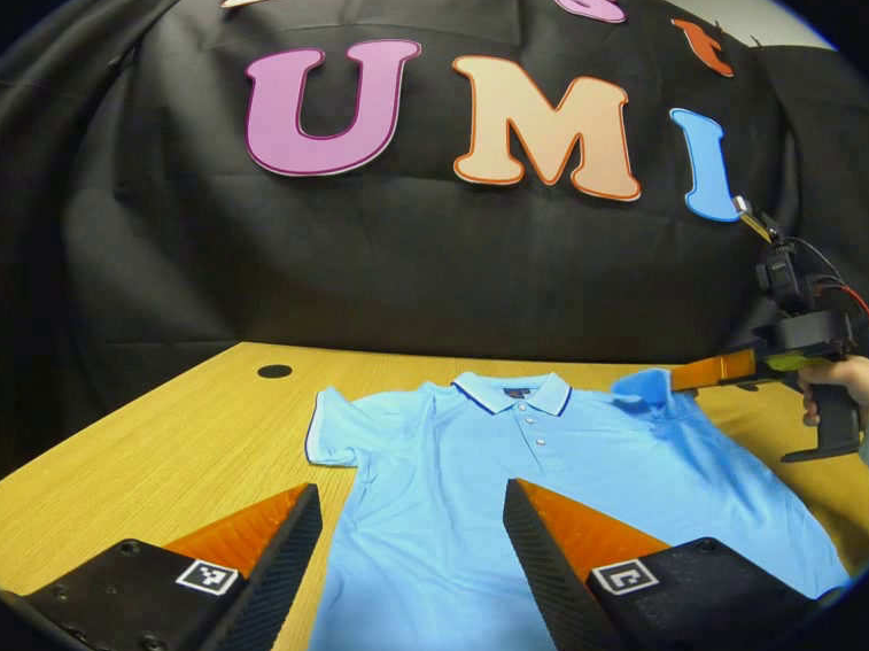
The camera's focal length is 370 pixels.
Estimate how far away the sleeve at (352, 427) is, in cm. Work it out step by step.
Real size ≈ 10.5 cm
Edge pixels: (310, 425), (406, 431)
Apparent size = √((406 − 310)² + (431 − 425)²) = 96 px
Distance = focal length × real size ÷ apparent size = 370 × 10.5 ÷ 96 = 40.5 cm
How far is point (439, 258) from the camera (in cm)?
58.4
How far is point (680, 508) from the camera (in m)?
0.22
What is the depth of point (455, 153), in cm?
52.0
